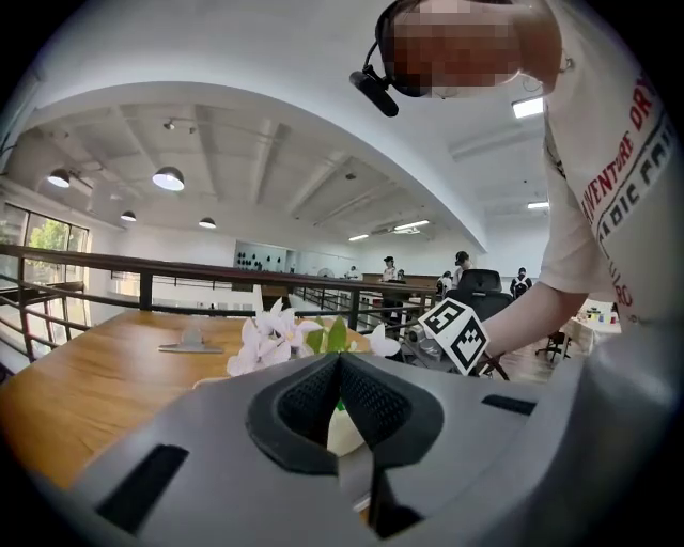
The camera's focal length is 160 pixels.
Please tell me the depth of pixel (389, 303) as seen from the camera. roughly 297 centimetres
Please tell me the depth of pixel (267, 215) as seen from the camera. roughly 605 centimetres
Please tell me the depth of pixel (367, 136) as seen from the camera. roughly 114 centimetres
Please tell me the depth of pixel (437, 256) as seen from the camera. roughly 500 centimetres
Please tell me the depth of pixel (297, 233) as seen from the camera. roughly 674 centimetres
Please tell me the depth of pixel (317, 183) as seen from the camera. roughly 403 centimetres
